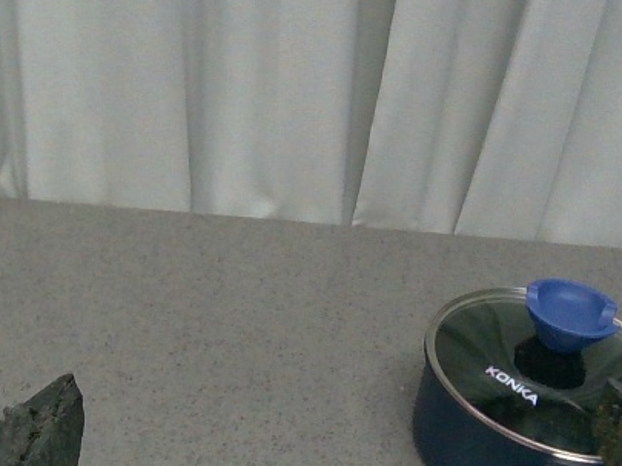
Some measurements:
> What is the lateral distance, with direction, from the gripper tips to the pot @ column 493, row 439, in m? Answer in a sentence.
Measured left/right from the fingertips, the pot @ column 493, row 439 sits 0.120 metres right.
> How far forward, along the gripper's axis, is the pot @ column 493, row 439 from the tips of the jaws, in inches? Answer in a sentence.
The gripper's remaining advance to be level with the pot @ column 493, row 439 is 7.6 inches.
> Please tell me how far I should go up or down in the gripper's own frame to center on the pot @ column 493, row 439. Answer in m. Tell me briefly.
Go 0.195 metres down.
